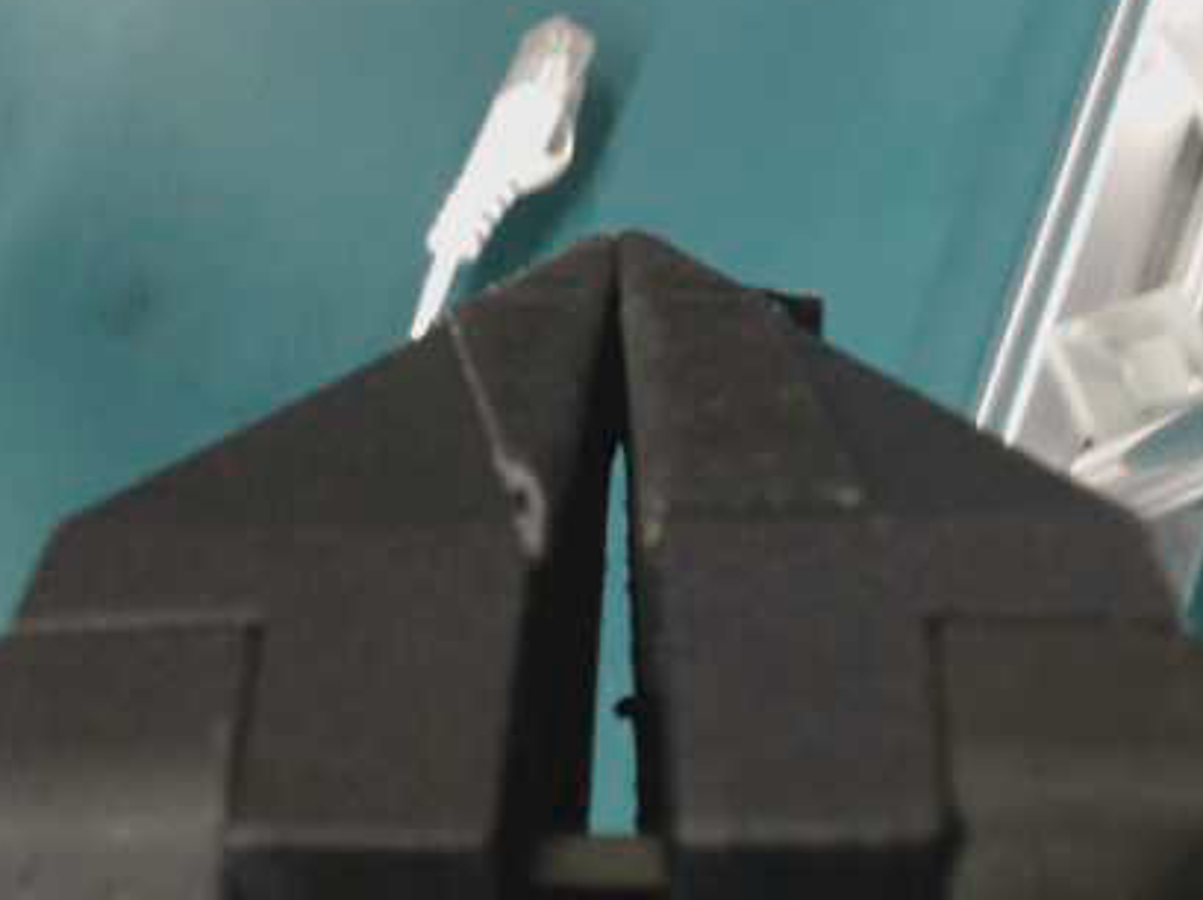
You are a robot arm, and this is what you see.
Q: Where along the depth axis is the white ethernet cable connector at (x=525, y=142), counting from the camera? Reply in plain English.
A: Around 273 mm.
